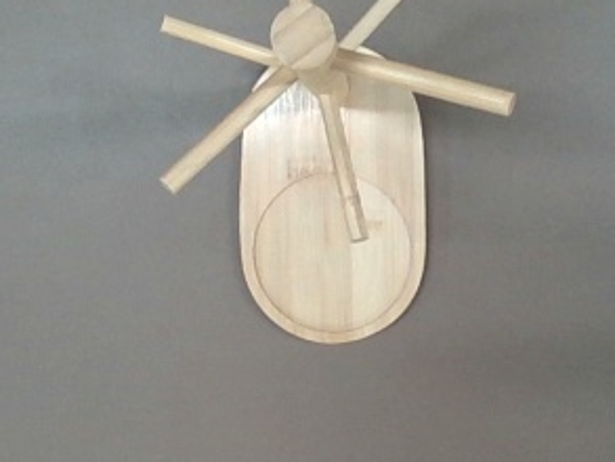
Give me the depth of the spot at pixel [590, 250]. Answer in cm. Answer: The depth is 60.6 cm.
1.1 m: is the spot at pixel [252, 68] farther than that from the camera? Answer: No.
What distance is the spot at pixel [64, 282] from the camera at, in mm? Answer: 637 mm.
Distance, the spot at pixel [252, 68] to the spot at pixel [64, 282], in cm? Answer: That's roughly 22.0 cm.
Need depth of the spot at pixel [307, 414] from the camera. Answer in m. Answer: 0.634 m, roughly.
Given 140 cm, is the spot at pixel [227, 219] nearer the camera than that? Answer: Yes.
